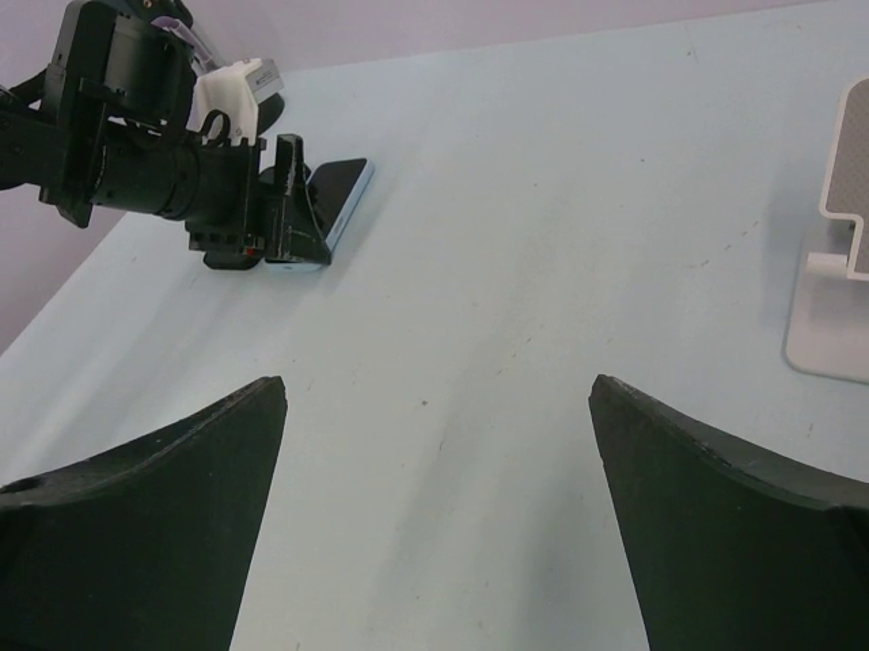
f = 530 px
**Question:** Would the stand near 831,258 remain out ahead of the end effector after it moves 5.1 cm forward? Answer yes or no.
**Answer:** Yes

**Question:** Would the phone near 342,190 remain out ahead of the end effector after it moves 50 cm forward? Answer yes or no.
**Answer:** No

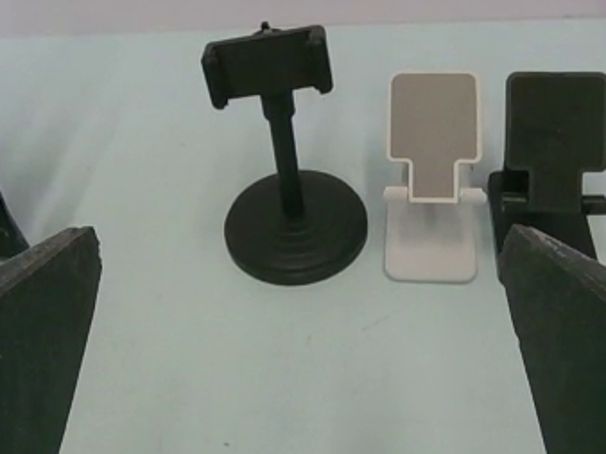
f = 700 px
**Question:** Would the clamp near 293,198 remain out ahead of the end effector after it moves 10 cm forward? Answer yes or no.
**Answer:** Yes

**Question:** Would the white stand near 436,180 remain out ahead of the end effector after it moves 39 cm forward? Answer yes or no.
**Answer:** No

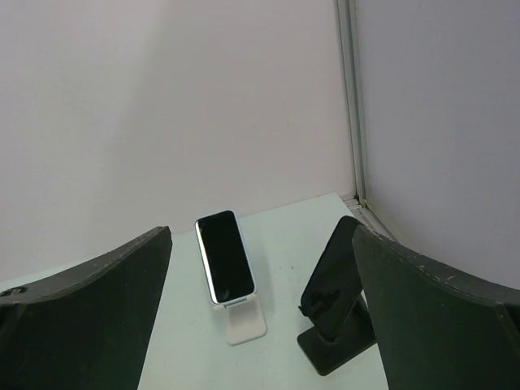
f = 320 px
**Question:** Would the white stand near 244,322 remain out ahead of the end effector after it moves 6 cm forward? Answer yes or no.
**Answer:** Yes

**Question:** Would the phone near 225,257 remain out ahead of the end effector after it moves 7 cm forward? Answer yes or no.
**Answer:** Yes

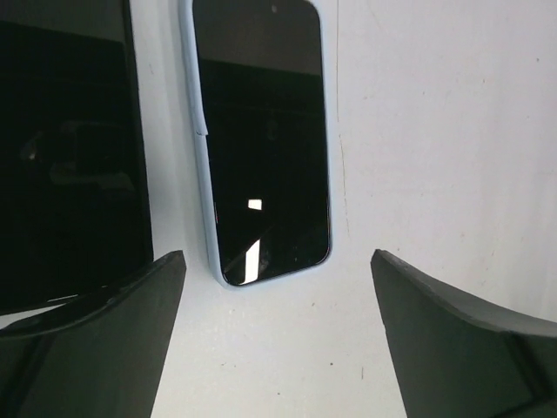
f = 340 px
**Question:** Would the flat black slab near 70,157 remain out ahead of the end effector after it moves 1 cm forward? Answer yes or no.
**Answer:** Yes

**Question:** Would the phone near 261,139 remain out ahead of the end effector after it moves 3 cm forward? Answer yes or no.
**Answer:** Yes

